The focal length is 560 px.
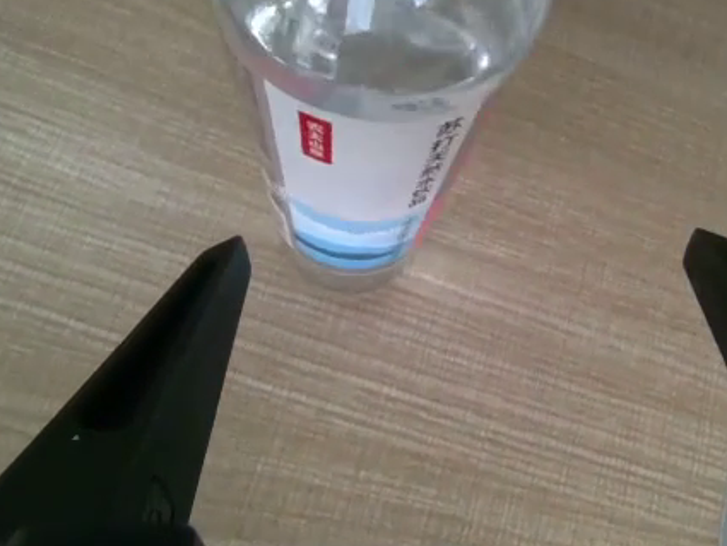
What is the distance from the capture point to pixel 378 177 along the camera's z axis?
0.386 feet

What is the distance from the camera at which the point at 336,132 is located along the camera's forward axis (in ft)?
0.338

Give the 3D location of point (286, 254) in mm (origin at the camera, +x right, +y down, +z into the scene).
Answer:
(-30, -8, 236)

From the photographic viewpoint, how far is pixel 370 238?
0.155m

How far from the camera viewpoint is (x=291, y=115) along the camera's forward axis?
0.103 m

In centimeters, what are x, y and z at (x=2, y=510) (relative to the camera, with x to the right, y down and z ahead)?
(-4.2, 2.8, 7.0)

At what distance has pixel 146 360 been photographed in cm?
9.2

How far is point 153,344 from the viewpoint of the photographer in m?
0.095

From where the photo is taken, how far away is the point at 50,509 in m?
0.069

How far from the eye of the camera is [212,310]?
0.106 m

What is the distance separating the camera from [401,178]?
120mm

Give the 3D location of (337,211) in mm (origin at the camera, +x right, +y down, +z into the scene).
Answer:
(-5, -15, 136)
